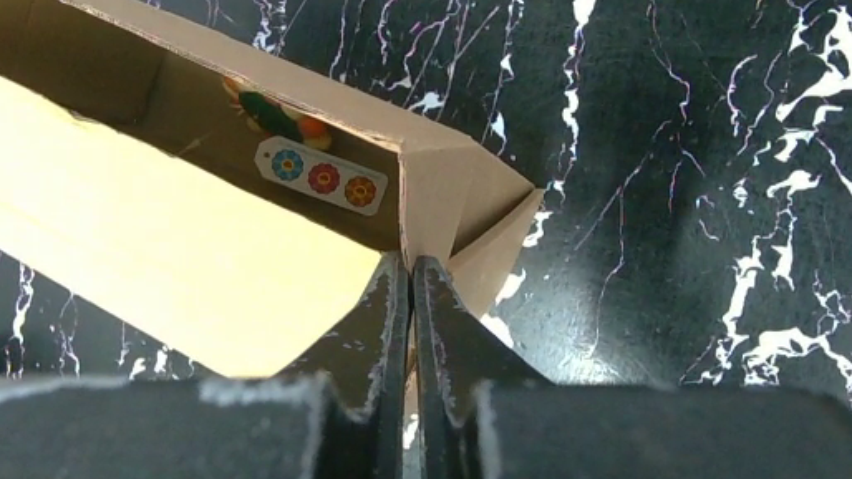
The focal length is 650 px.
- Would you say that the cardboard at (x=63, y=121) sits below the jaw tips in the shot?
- No.
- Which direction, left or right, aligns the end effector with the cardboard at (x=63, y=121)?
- left
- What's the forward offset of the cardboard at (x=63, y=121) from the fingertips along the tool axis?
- Around 6.7 centimeters to go.
